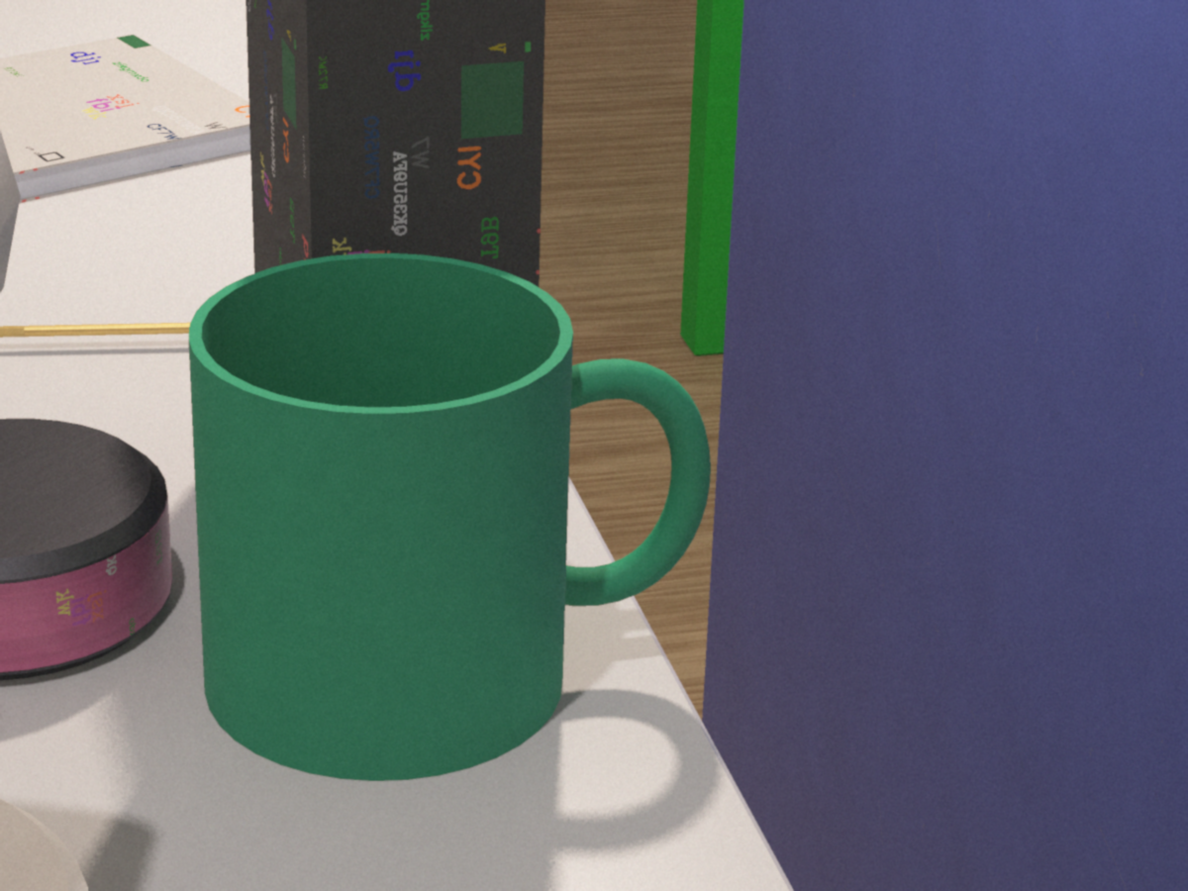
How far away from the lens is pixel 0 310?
0.85 meters

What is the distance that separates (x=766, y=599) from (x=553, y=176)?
4.623 feet

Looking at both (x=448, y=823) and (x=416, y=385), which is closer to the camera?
(x=448, y=823)

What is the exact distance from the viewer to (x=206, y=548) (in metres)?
0.62

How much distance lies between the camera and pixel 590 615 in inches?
27.02

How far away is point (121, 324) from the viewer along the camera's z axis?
821 mm

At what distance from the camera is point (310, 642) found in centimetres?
60.0

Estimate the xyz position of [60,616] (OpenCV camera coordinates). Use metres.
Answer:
(-0.132, 0.042, 0.642)

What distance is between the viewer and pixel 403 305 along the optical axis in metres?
0.65

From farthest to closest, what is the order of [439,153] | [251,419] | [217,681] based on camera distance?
[439,153] → [217,681] → [251,419]

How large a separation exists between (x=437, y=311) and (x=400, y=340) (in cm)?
1.3

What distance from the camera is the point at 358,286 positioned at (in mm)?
651

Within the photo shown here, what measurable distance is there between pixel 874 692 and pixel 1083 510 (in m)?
0.29

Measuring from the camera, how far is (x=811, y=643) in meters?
1.42

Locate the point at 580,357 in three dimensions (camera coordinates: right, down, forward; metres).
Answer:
(-0.013, -0.082, 2.430)

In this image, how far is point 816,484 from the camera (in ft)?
4.56

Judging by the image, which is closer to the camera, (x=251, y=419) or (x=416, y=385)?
(x=251, y=419)

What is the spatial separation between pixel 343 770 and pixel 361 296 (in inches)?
4.75

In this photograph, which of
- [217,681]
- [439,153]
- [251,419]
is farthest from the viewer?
[439,153]

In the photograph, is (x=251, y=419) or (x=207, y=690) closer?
(x=251, y=419)

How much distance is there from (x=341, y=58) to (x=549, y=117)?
2373 millimetres

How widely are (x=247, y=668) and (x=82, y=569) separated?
0.06 meters

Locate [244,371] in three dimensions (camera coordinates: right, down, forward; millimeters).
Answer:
(-86, -18, 640)
